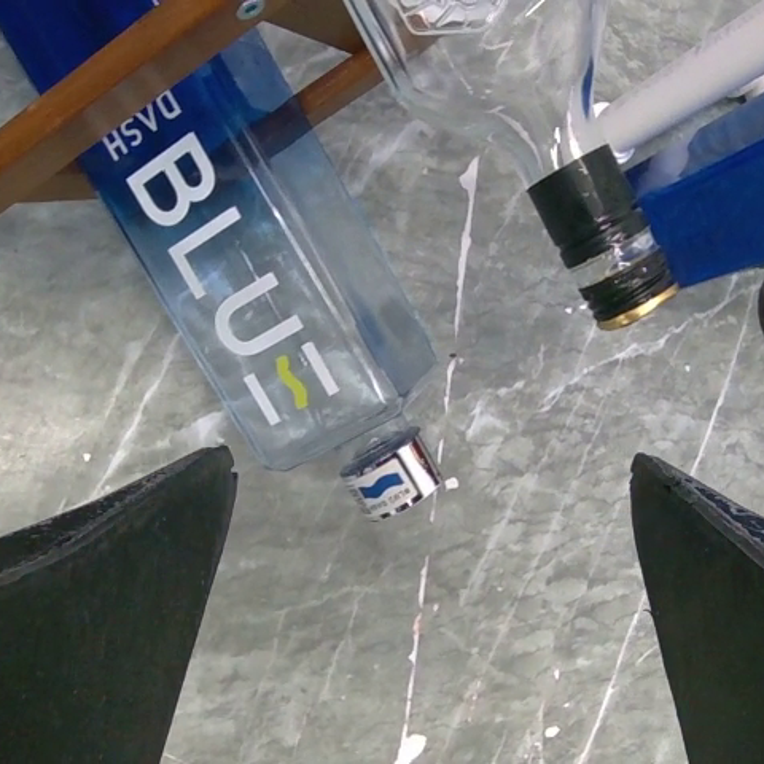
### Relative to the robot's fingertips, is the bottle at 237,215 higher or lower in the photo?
Higher

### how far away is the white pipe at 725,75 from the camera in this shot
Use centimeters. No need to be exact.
28 cm

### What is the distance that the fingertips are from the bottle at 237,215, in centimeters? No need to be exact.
11 cm

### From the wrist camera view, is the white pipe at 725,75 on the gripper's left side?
No

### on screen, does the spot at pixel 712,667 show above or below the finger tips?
Below

